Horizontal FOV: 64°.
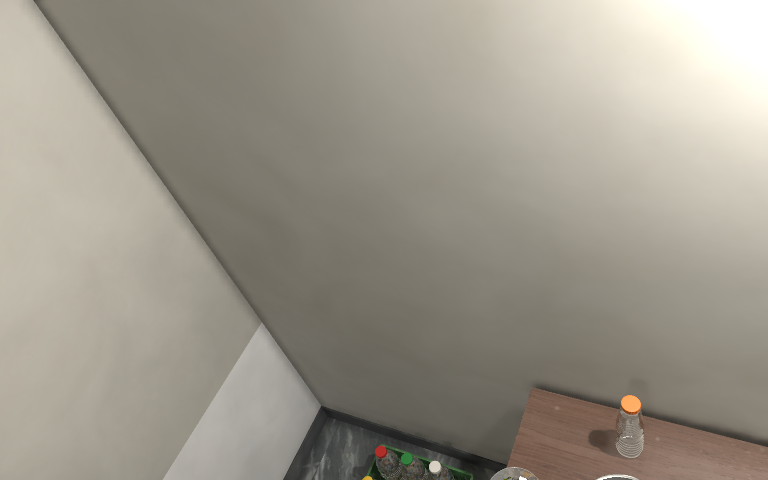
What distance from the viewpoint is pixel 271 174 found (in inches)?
60.02

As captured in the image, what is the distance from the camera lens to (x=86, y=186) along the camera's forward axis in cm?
157.4

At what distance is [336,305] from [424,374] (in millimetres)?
391

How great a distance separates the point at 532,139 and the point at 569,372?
80.5cm

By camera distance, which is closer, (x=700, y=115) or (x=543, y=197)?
(x=700, y=115)

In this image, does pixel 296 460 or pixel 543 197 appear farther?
pixel 296 460

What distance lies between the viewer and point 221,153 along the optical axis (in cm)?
154.6

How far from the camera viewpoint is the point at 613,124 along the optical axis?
39.54 inches

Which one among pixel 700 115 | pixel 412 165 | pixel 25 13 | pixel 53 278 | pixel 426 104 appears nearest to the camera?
pixel 700 115

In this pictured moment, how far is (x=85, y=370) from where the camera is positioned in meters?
1.648

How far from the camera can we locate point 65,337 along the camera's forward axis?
1.582 meters

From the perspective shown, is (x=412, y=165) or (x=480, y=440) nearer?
(x=412, y=165)

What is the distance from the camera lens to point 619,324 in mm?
1402

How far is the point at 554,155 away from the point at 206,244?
4.102 ft

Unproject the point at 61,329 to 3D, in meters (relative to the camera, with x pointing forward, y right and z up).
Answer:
(1.568, -0.821, -0.228)

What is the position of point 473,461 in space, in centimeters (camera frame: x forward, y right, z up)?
(246.0, 35.8, -88.5)

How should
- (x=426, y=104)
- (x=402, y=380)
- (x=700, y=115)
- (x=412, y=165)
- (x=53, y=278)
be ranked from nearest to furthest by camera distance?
(x=700, y=115) < (x=426, y=104) < (x=412, y=165) < (x=53, y=278) < (x=402, y=380)

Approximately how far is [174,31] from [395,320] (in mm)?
995

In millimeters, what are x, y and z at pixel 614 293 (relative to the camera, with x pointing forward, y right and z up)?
(1327, 497, -115)

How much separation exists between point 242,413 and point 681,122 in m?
1.834

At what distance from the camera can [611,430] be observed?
1.633m

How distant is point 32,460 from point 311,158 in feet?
3.417

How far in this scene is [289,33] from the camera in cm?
114.6
